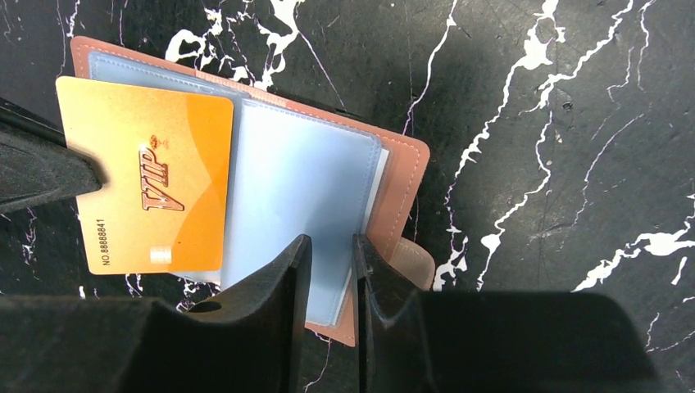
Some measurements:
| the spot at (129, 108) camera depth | 5in. |
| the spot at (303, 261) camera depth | 5in. |
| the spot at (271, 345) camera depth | 3in. |
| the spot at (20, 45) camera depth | 7in. |
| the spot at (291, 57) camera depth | 5in. |
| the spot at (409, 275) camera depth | 6in. |
